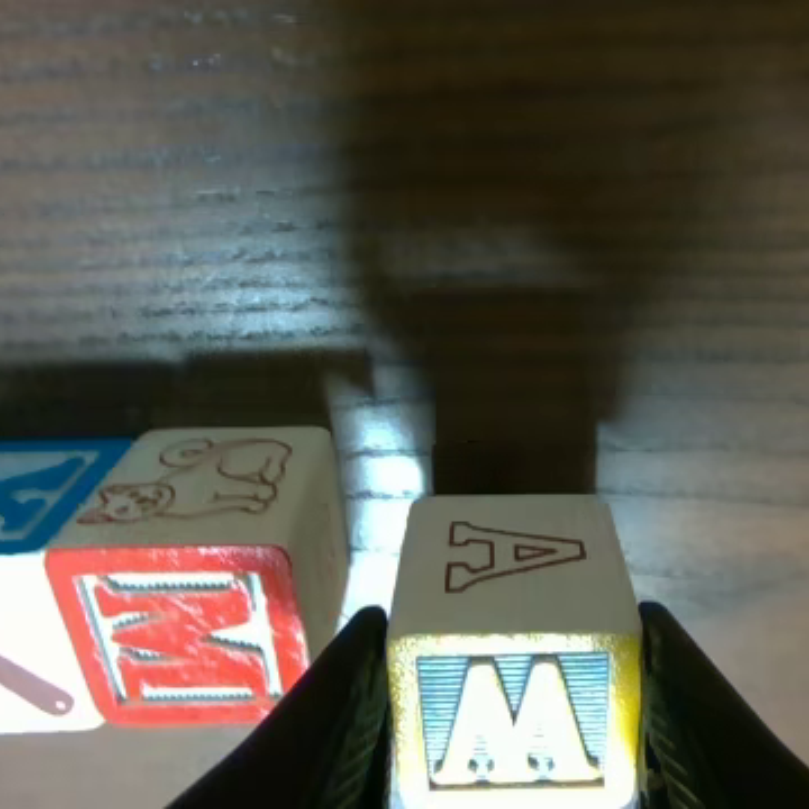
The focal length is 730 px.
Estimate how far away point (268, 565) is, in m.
0.09
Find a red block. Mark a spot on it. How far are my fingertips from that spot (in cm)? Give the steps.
Where the fingertips would meet: at (499, 668), depth ≈ 9.5 cm
Red block: at (180, 614), depth ≈ 9.2 cm
Ahead = object depth − fingertip depth = 9.2 − 9.5 = -0.3 cm
Right of the fingertips ≈ -4.0 cm
Down from the fingertips ≈ -0.8 cm
Total distance = √(ahead² + right² + down²) = √((-0.3)² + (-4.0)² + (-0.8)²) = 4.1 cm
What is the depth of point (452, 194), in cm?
10.0
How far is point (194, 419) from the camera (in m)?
0.11
